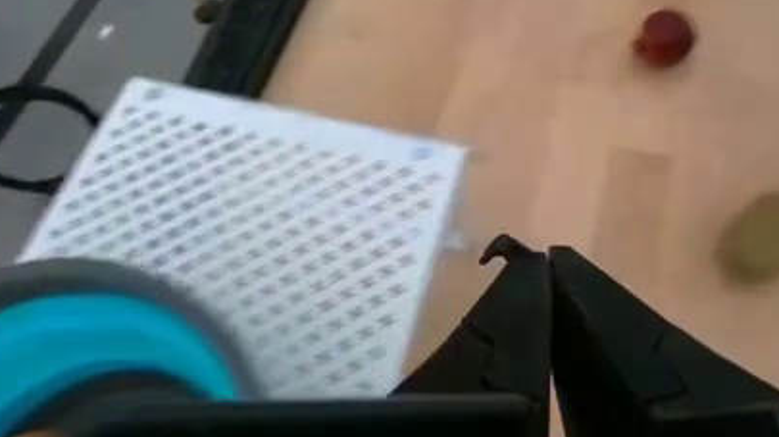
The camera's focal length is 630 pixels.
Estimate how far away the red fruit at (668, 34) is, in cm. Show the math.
Physical size ≈ 4.7 cm
Edges: (643, 60), (685, 18)
Size in pixels = √((685 − 643)² + (60 − 18)²) = 59 px
Depth = focal length × physical size ÷ size in pixels = 630 × 4.7 ÷ 59 = 50.2 cm
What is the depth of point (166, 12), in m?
1.73
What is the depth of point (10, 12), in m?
1.76
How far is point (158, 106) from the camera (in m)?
0.37
